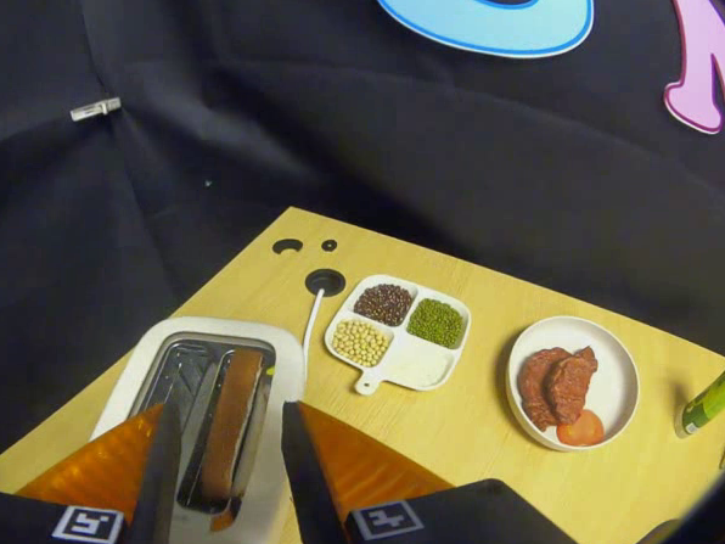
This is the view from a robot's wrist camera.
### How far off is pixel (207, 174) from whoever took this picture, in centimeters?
74.0

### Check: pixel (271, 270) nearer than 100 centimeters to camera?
Yep

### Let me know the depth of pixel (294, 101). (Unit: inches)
22.1

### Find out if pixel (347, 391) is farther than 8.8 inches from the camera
Yep

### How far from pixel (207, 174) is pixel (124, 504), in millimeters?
777

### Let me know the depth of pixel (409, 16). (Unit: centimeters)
40.2

